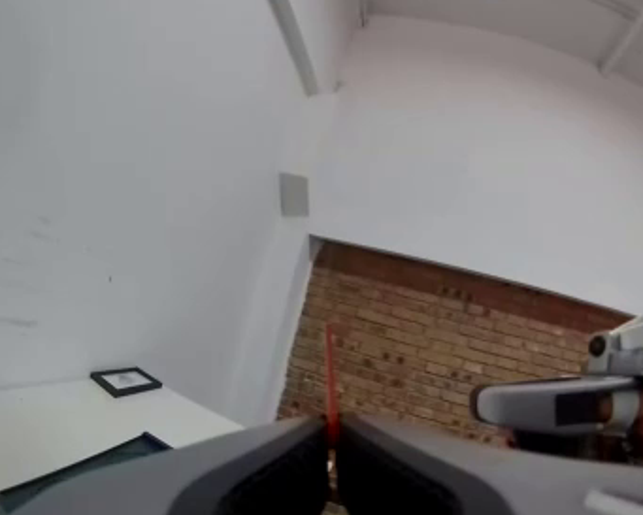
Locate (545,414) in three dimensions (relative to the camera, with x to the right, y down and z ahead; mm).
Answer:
(128, 87, 123)

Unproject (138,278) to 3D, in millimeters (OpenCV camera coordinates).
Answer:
(-475, 48, 662)

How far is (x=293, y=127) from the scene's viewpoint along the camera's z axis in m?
1.313

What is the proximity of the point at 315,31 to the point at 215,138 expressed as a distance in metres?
0.784

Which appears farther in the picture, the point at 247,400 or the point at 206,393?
the point at 247,400

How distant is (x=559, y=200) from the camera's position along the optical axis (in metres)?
1.153

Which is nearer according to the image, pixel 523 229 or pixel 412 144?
pixel 523 229

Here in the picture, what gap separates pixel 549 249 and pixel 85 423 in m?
1.699

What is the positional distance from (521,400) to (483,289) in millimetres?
1350

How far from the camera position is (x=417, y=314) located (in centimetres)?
134.0

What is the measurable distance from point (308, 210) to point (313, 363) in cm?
76.6

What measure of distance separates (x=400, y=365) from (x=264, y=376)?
2.149 feet

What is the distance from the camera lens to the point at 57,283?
1.478 ft

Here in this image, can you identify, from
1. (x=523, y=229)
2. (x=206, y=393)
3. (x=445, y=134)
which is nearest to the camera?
(x=206, y=393)

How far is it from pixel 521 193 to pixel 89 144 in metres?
1.600

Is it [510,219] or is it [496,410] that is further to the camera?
[510,219]

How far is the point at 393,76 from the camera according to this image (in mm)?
1470

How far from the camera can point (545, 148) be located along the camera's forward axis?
121.8 cm

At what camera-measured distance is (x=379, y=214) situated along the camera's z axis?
4.279ft

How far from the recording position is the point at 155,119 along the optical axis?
607mm

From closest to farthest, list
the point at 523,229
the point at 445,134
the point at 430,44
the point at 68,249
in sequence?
1. the point at 68,249
2. the point at 523,229
3. the point at 445,134
4. the point at 430,44

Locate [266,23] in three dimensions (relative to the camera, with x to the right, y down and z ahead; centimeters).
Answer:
(-19.8, -87.3, 89.3)

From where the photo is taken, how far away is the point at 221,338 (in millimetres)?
1096
